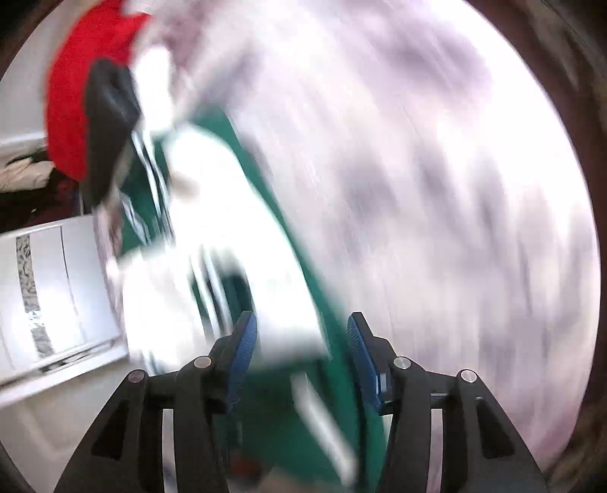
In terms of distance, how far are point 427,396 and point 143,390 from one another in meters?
0.094

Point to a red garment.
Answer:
[72, 87]

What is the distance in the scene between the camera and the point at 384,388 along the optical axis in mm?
68

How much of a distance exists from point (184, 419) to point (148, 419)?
1.6 cm

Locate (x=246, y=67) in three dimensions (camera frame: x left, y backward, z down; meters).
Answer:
(0.075, -0.217, -0.246)

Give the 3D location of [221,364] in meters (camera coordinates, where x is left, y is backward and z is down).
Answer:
(0.031, -0.077, 0.040)

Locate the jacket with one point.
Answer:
[304,410]

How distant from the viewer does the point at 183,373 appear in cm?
6.8

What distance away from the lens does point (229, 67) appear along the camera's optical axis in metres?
0.230

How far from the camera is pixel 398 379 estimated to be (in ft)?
0.224

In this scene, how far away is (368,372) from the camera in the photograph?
7.9 cm

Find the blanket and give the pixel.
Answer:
(436, 190)

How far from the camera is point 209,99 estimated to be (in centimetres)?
25.8

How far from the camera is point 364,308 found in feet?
0.640

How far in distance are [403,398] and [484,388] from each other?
3.4 centimetres

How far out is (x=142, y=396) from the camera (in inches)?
2.05
